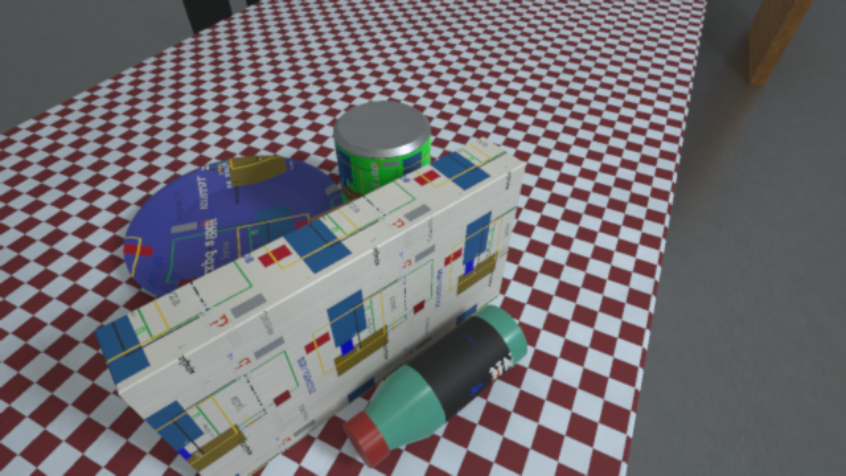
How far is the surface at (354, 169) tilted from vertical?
0°
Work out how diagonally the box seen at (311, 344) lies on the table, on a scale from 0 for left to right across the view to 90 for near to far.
39°
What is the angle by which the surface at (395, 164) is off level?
90°
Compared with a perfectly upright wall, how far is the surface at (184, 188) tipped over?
60°
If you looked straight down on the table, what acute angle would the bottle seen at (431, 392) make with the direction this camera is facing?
50°
